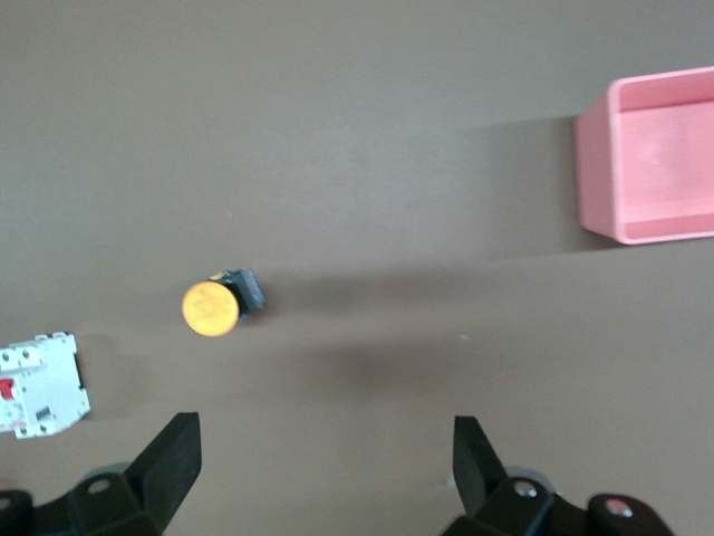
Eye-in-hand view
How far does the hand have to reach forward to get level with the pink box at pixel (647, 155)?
20 centimeters
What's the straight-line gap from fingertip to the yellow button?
17 centimeters
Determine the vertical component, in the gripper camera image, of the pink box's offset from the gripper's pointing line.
up by 13 centimeters
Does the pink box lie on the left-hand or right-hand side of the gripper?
right
